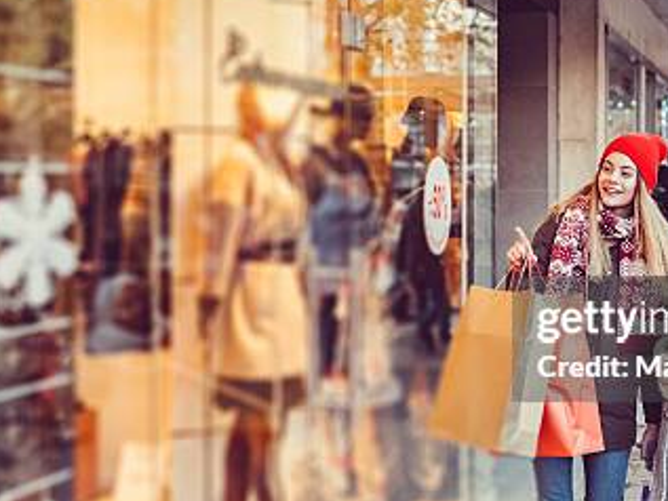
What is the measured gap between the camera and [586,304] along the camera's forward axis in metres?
3.40

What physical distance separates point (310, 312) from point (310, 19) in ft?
2.48

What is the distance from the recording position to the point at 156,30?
8.58 ft

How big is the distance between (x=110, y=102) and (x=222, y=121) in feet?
0.79

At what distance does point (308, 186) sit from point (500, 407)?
95cm

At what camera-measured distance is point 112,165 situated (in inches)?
103

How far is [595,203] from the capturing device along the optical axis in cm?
345

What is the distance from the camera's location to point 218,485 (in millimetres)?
2725

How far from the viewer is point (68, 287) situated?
2.60 meters

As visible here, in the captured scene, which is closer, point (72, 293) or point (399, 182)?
point (72, 293)

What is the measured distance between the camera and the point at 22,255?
8.32 feet

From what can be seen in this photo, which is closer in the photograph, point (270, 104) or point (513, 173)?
point (270, 104)

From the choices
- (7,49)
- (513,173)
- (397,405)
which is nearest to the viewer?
(7,49)

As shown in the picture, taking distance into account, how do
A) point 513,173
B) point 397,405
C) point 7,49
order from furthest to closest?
1. point 513,173
2. point 397,405
3. point 7,49

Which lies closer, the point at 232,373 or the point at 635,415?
the point at 232,373

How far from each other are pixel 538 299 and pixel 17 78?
1.61m

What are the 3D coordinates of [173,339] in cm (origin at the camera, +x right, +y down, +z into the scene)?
(-35, 20, 266)

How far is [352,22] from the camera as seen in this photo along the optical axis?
11.4 feet

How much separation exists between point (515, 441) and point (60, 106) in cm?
156

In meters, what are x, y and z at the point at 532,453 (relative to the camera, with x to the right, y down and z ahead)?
(0.56, 0.57, 3.37)

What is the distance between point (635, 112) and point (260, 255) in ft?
6.21

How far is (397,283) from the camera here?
310cm

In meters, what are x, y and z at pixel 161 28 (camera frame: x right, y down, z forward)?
(-0.38, -0.48, 2.61)
